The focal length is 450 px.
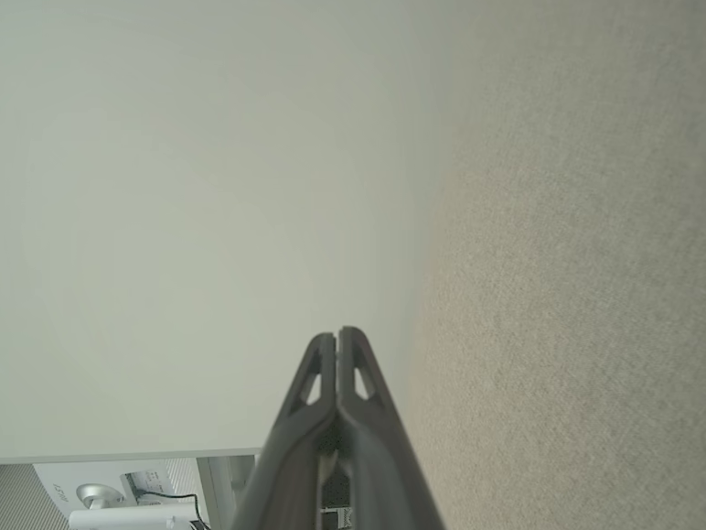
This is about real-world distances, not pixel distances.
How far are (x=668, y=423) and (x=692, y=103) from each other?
0.328 feet

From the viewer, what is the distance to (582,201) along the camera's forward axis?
0.189 meters

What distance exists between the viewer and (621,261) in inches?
6.55

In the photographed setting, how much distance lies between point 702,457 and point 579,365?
0.190ft

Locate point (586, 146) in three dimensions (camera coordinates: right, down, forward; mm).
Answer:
(93, -47, 187)

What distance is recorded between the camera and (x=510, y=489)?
0.804 ft

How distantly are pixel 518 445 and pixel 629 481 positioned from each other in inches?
3.12

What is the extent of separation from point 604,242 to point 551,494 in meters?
0.120

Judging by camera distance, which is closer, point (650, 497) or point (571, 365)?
point (650, 497)

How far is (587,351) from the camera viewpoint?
18.3 centimetres

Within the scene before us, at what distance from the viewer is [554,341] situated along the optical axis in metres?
0.205

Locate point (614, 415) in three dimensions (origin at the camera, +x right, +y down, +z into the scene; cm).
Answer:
(9.8, 5.7, 16.8)

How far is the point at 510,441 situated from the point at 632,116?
0.557ft

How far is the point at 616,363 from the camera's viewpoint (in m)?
0.168

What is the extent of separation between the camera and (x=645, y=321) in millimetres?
156

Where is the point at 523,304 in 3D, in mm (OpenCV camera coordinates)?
(86, 20, 232)

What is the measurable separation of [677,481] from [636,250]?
7.7 cm

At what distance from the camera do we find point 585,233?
18.6 cm

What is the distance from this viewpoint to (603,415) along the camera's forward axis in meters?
0.174
